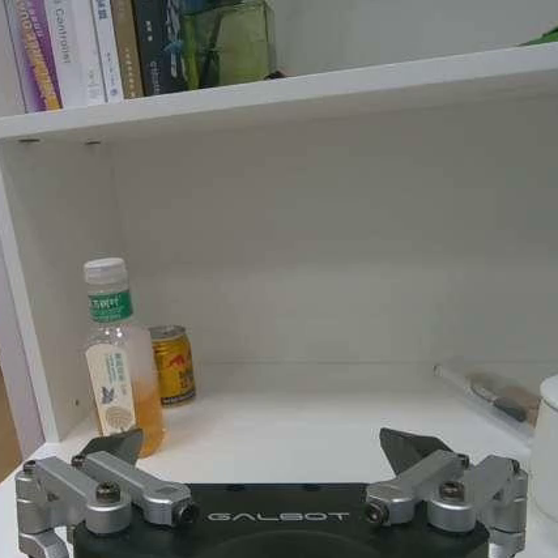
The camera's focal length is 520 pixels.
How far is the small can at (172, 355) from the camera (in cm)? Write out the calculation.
Actual size ~ 9.6 cm
Edge pixels: (168, 325), (180, 403)
Apparent size = sqrt((180 - 168)**2 + (403 - 325)**2) = 79 px
Distance = focal length * actual size / apparent size = 520 * 9.6 / 79 = 63.2 cm
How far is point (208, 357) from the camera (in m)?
0.767
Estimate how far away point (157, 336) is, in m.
0.621
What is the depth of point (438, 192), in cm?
63.0
